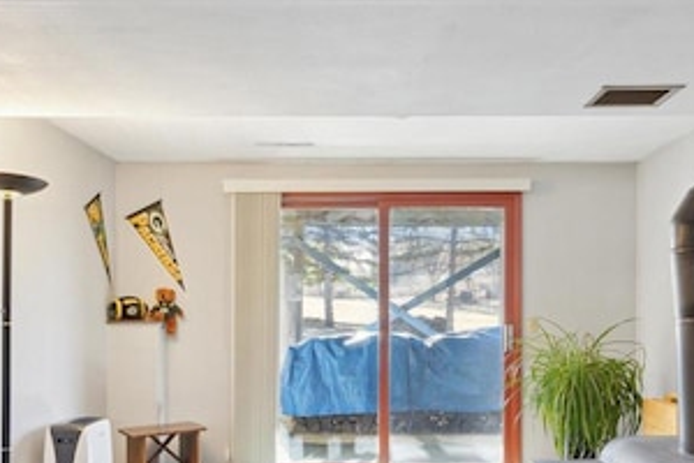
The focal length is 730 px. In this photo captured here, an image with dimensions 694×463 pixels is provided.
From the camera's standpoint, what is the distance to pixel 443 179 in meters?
5.38

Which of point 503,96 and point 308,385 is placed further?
point 308,385

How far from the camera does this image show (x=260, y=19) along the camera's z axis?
7.21 feet

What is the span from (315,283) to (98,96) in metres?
2.80

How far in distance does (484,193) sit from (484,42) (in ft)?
10.4

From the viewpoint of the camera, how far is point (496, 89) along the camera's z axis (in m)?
2.77

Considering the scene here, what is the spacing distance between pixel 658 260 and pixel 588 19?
10.4 ft

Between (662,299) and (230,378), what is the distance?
310cm

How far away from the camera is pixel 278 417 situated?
528 centimetres

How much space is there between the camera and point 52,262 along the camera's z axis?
4399 millimetres

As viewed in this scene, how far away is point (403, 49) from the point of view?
7.90 feet

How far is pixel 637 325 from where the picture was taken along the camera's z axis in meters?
5.21

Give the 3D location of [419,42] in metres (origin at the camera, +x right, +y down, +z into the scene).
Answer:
(0.23, -0.58, 2.35)

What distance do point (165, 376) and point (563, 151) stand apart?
329cm

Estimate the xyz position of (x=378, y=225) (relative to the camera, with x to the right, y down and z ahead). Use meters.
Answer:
(0.24, -0.03, 5.47)

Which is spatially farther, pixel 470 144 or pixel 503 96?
pixel 470 144

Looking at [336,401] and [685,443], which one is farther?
[336,401]

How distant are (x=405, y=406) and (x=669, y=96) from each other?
3.20 metres

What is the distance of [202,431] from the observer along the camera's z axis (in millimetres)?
5094

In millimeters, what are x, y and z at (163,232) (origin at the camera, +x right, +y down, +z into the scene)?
(-1361, 23, 5499)

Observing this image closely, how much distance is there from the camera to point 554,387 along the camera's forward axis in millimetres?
4342

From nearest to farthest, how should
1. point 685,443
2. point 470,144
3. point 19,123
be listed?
1. point 685,443
2. point 19,123
3. point 470,144

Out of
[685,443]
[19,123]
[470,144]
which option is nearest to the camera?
[685,443]
